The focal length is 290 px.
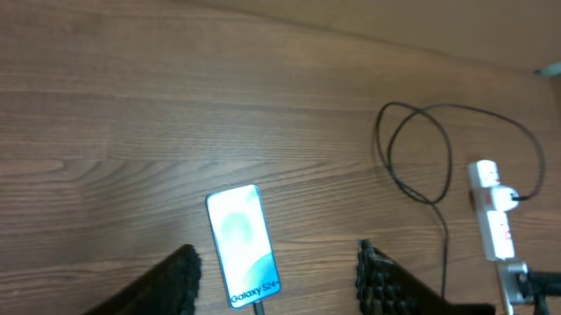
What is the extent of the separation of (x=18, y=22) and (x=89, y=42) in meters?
0.08

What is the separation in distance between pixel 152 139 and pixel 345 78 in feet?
1.17

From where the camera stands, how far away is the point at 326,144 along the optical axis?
0.49m

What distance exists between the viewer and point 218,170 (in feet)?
1.36

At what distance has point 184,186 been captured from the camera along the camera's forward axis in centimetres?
39.3

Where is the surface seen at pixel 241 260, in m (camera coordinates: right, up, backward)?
(-0.056, -0.142, -0.396)

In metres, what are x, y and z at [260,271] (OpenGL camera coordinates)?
(-0.029, -0.161, -0.402)

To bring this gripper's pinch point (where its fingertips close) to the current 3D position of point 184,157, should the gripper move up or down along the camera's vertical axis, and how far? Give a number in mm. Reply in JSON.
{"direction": "up", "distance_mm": 34}

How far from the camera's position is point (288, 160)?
46.0cm

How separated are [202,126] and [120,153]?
11.3 cm

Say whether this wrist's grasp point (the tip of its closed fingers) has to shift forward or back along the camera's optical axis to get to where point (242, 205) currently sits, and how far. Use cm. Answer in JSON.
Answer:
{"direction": "forward", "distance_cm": 31.4}

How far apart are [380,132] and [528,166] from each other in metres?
0.46

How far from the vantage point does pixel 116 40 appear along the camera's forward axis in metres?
0.40

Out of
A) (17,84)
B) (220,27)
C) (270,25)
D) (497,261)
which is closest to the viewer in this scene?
(17,84)

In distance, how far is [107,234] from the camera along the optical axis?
34.9 centimetres

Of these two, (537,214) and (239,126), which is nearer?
(239,126)

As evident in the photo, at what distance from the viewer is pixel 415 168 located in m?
0.56

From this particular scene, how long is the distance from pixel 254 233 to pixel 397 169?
30.4cm

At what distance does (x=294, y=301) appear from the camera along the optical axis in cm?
42.2

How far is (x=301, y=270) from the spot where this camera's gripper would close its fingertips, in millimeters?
367

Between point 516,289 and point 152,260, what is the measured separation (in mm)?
693

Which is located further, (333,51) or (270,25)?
(333,51)

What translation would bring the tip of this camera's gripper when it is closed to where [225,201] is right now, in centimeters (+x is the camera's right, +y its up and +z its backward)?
(-7.7, -2.8, -30.7)

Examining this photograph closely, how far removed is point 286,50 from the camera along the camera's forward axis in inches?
19.58

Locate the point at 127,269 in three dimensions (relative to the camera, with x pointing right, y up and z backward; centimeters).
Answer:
(-19.1, -13.8, -35.0)

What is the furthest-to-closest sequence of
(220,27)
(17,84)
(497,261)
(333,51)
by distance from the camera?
(497,261), (333,51), (220,27), (17,84)

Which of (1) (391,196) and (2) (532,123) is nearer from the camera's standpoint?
(1) (391,196)
